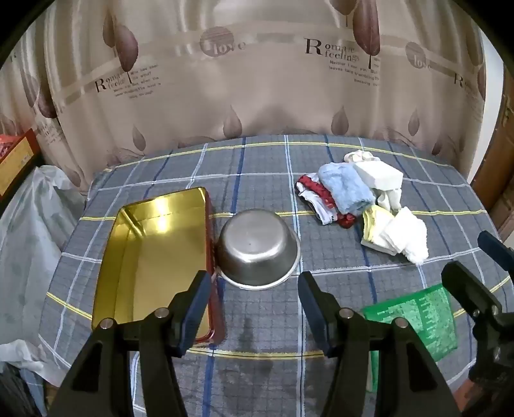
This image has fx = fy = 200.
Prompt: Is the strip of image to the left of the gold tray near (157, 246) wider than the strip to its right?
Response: No.

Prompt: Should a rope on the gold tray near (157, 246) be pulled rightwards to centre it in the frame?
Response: Yes.

